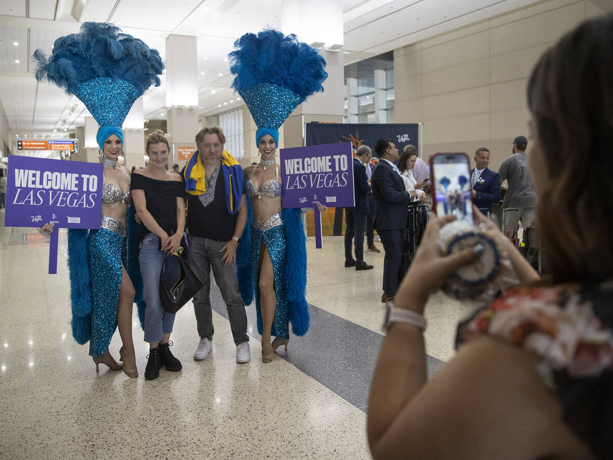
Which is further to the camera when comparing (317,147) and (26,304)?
(26,304)

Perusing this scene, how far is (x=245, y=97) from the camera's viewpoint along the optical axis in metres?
3.51

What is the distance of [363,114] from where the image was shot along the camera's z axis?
16.7 meters

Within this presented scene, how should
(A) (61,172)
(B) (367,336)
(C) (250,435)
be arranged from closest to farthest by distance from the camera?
(C) (250,435), (A) (61,172), (B) (367,336)

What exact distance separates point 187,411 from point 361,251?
13.4 ft

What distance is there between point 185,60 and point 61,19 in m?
3.01

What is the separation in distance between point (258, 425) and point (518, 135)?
1064cm

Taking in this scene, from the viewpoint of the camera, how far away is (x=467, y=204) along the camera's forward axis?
0.89 m

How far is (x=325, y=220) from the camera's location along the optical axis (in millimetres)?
9093

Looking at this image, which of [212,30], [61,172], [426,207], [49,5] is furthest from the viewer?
[212,30]

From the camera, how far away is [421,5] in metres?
10.9

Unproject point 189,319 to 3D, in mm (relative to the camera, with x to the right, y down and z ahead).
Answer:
(-1029, 790, 4358)

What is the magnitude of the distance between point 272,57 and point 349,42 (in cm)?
1116

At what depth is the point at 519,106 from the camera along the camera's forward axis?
11393 mm

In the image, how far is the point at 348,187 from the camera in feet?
11.3

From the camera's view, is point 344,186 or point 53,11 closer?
point 344,186

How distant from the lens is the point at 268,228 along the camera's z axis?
11.1 ft

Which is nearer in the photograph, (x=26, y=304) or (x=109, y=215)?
(x=109, y=215)

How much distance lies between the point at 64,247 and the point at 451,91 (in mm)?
10040

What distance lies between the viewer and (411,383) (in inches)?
27.1

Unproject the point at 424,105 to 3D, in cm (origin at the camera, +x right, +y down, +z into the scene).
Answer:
(333, -351, 1394)

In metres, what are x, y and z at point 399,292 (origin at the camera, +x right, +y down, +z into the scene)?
(0.14, 0.09, 0.75)

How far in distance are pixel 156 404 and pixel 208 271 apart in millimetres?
982
